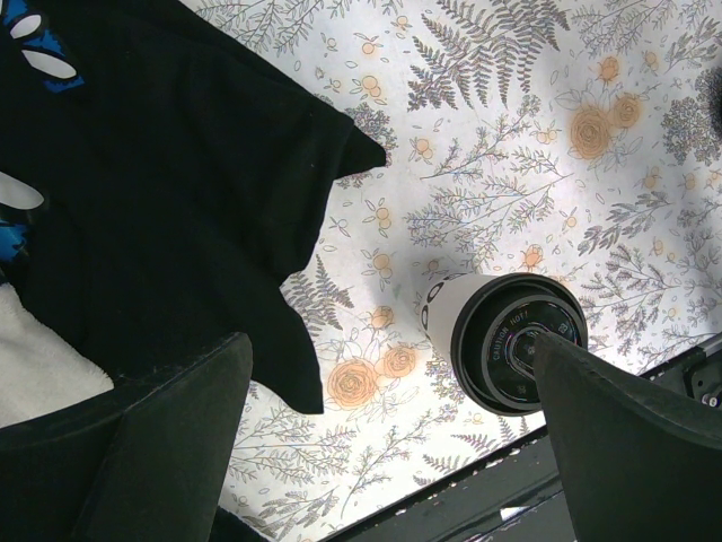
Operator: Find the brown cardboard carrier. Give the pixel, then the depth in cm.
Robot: No brown cardboard carrier in this image
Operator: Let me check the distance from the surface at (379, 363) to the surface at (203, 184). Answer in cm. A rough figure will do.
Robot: 19
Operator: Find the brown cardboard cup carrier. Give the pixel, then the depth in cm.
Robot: Not in view
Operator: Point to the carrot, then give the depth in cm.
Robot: Can't see any carrot
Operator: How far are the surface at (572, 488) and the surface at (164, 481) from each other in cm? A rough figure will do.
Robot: 9
